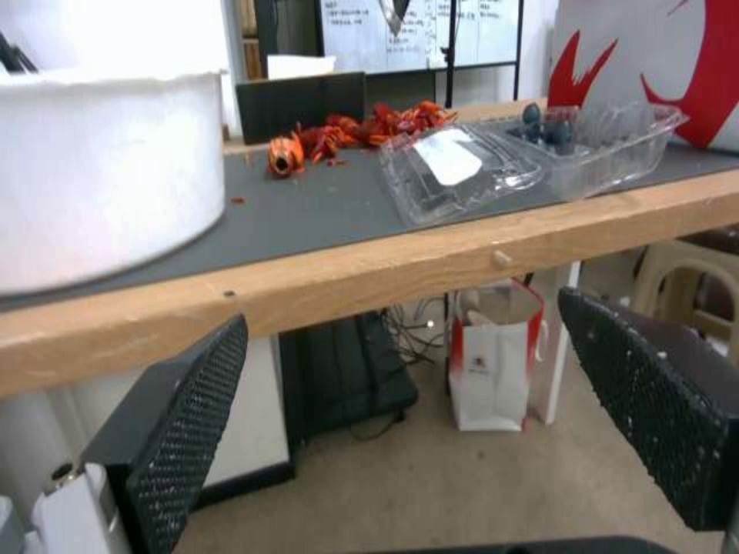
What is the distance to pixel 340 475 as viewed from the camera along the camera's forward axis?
43.84 inches

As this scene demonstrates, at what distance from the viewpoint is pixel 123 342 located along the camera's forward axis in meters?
0.201

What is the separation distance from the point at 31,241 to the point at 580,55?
1.974ft

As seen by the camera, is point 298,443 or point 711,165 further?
point 298,443

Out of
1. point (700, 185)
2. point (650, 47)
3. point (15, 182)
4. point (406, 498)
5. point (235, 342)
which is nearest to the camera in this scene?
point (235, 342)

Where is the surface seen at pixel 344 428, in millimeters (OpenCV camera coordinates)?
(-84, 372, 1251)

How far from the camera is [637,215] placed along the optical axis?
0.269m

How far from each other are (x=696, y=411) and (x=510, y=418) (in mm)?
1218

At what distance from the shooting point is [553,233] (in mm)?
253

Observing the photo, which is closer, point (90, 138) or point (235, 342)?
point (235, 342)

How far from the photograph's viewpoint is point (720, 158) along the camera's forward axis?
0.358 meters

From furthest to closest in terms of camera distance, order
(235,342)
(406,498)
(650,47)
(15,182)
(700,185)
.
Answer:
(406,498) > (650,47) > (700,185) > (15,182) > (235,342)

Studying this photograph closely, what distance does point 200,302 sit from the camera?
0.208 metres

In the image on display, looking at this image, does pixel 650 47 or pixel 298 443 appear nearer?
pixel 650 47

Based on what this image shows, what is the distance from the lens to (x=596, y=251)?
10.57 inches

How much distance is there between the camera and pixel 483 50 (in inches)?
103.88

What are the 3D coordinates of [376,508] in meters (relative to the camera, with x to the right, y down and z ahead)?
(0.018, 0.474, 1.031)

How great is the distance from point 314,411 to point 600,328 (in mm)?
1198

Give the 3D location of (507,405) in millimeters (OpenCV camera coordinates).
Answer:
(432, 296, 1169)

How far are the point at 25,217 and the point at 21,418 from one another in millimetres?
844

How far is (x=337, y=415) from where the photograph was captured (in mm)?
1213

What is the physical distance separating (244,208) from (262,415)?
796 mm

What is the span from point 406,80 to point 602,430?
7.282 feet
